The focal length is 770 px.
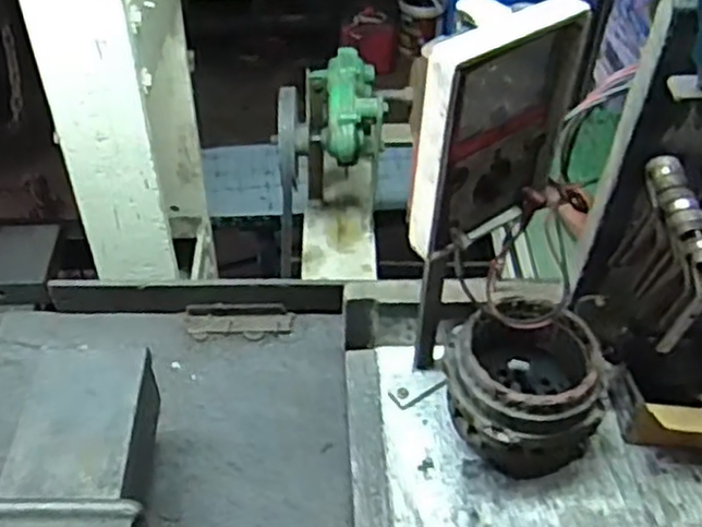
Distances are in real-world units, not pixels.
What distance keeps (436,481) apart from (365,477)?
6.6cm

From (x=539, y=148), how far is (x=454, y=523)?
0.342 meters

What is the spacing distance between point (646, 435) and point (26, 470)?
55.8cm

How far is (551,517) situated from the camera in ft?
2.375

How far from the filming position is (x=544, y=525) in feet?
2.359

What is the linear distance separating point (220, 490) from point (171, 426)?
97 millimetres

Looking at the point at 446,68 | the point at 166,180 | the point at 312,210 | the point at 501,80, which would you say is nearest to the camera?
the point at 446,68

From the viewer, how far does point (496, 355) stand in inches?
31.51

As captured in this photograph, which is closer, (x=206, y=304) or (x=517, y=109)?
(x=517, y=109)

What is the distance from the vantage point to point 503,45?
19.11 inches

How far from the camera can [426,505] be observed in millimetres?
726

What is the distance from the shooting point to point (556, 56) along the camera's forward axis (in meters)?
0.556

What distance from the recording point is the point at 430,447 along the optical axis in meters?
0.767

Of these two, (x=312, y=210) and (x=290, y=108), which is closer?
(x=290, y=108)

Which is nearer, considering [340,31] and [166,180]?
[166,180]

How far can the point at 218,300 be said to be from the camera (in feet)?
2.946

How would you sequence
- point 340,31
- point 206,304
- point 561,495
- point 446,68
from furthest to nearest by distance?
point 340,31 > point 206,304 > point 561,495 > point 446,68

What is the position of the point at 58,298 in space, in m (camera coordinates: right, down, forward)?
(-0.341, 0.041, 0.874)

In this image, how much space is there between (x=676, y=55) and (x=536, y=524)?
1.355 feet

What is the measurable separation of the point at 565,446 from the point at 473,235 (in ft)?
0.730

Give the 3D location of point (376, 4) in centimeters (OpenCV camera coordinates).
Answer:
(9.1, -93.9, 281.5)

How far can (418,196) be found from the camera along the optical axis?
571mm

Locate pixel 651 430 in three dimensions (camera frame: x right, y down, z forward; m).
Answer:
(0.276, 0.154, 0.756)
